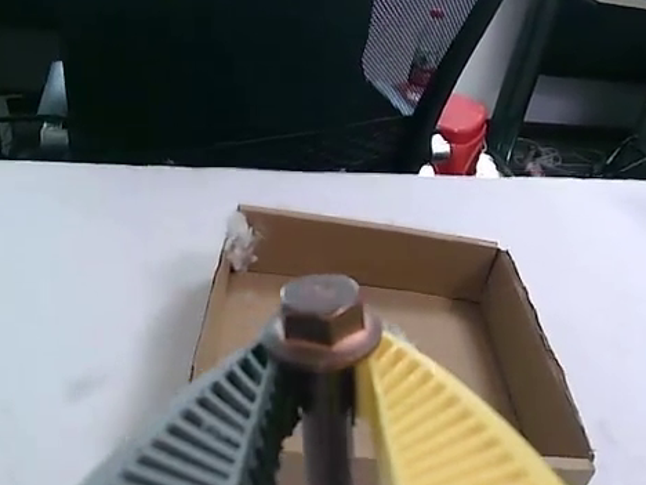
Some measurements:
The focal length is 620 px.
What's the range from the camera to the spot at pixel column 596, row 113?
81.2 inches.
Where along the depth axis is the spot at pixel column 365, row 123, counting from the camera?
25.8 inches.
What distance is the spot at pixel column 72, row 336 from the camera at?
11.4 inches.
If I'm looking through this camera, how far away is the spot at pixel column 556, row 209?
18.6 inches.
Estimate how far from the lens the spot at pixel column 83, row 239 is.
13.7 inches.
